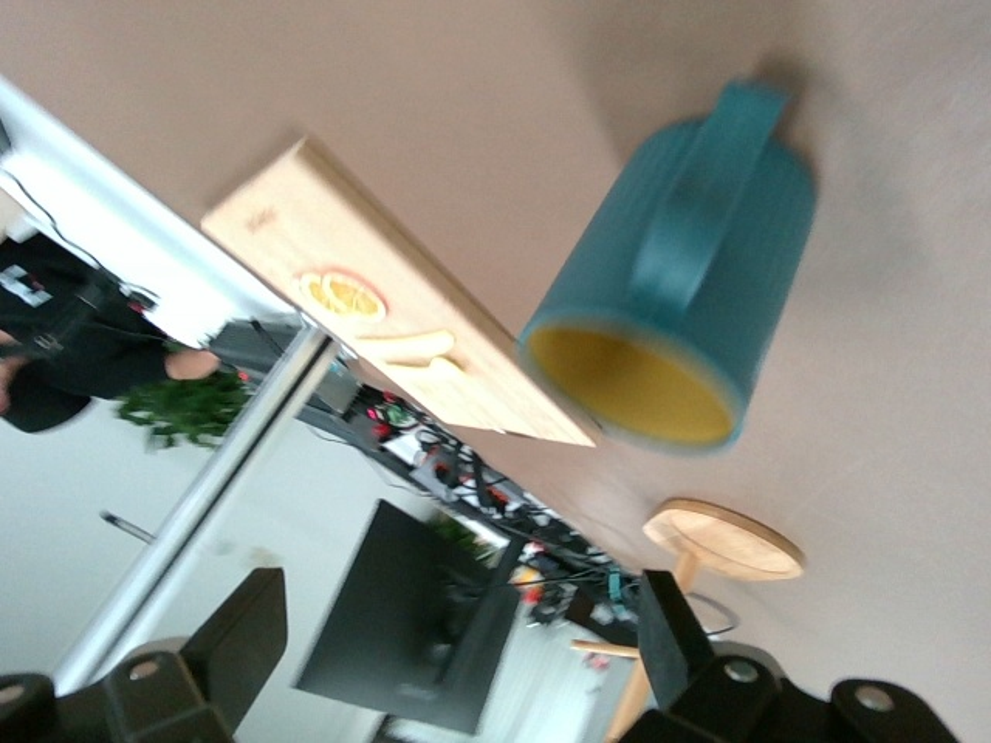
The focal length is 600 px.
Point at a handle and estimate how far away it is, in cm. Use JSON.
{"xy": [686, 231], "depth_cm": 17.5}
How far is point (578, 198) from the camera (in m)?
0.28
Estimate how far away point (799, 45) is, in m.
0.18
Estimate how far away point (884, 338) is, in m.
0.26
